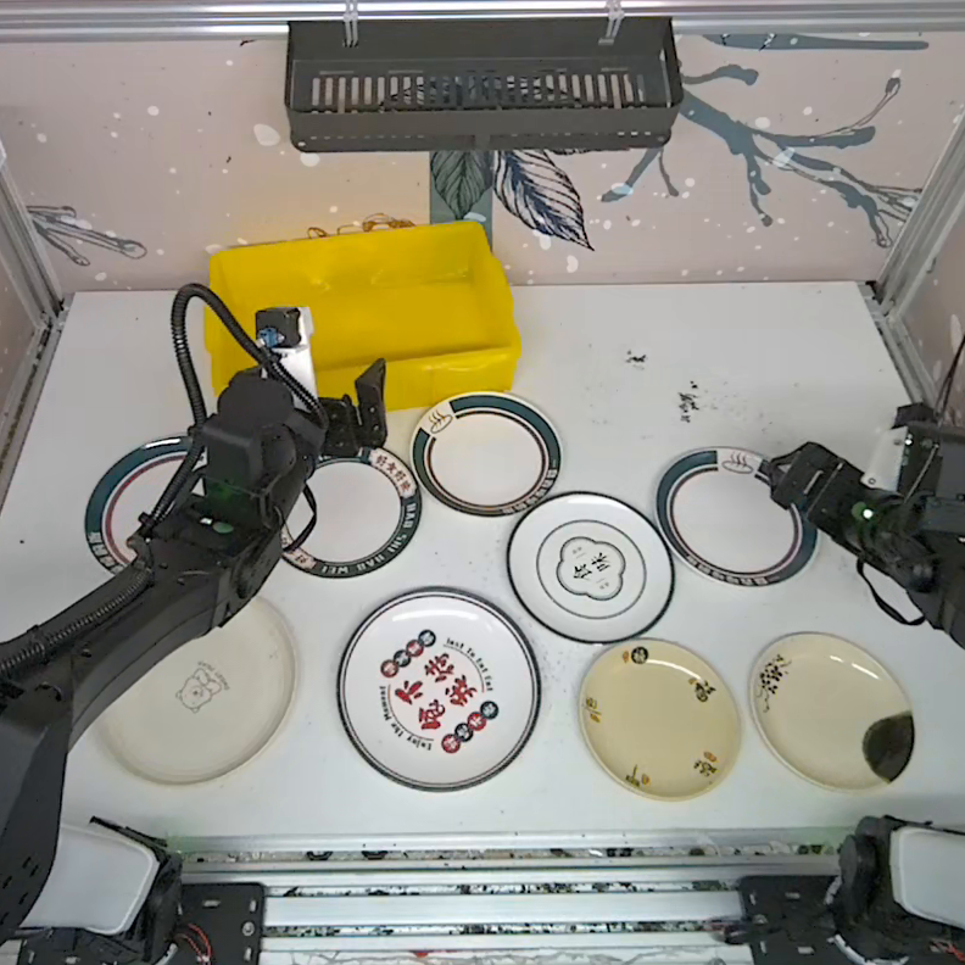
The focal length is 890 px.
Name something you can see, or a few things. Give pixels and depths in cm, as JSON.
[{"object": "white plate red characters", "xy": [439, 689], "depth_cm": 88.0}]
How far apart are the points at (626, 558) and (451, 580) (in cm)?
19.5
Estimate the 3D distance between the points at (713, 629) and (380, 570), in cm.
35.6
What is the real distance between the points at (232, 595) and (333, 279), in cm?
64.9
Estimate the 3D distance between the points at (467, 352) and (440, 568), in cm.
25.3
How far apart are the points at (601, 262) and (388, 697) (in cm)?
68.0
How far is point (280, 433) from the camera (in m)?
0.66
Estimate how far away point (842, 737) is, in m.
0.85
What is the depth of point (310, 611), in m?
0.94
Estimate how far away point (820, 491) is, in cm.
80.3
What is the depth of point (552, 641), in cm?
91.0
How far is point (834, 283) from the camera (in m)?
1.26
